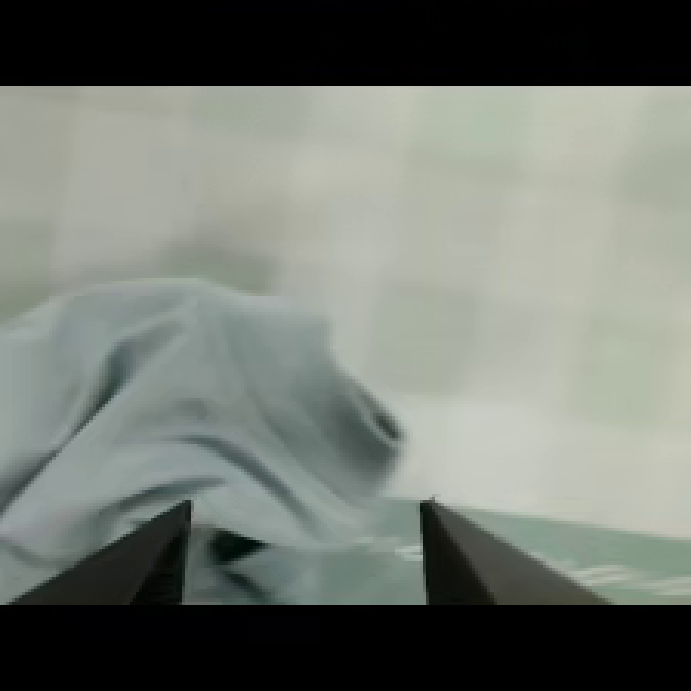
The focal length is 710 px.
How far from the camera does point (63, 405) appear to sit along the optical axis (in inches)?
9.83

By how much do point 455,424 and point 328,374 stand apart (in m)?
0.05

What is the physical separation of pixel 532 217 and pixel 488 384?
63 mm

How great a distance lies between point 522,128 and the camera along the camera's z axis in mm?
255

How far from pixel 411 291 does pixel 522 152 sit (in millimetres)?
63

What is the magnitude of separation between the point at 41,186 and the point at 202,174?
5.6cm

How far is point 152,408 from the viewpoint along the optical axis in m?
0.25

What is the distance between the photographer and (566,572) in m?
0.28

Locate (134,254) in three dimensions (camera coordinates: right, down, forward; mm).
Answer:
(-59, -47, 253)

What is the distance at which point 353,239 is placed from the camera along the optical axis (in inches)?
10.13

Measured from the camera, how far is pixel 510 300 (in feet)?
0.87

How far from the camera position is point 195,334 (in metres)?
0.25

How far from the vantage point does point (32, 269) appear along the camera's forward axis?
25.0 cm

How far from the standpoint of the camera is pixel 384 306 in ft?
0.86

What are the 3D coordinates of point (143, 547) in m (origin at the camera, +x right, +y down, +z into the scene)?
(-0.035, 0.036, 0.159)

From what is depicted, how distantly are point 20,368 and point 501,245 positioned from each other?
0.585 ft

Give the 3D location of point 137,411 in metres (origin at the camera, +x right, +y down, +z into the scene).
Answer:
(-0.058, 0.009, 0.251)

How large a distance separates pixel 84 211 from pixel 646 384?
218 mm
